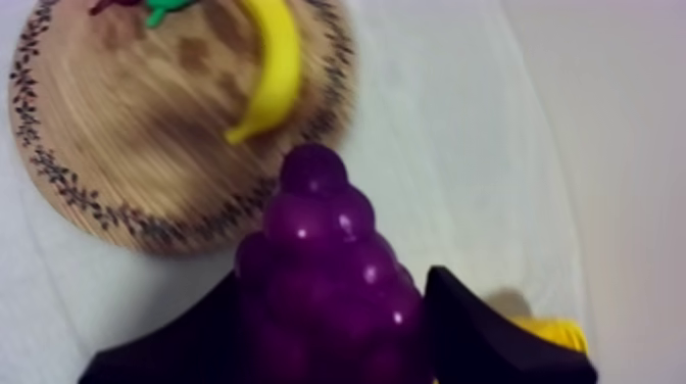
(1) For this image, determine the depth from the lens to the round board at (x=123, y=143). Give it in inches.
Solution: 10.2 inches
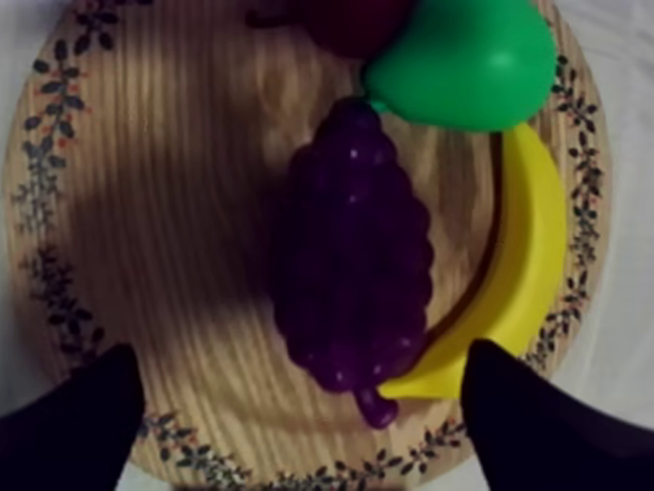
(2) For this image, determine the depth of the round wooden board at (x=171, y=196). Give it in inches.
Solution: 7.3 inches
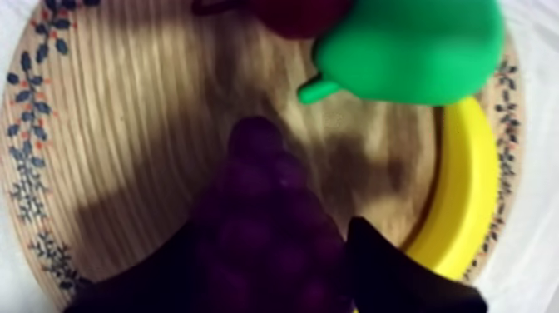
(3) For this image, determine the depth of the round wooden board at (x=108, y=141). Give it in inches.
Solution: 4.9 inches
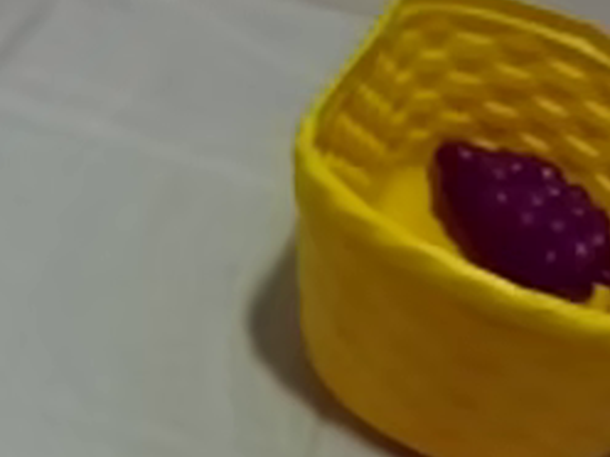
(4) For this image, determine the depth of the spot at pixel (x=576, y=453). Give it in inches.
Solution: 13.4 inches
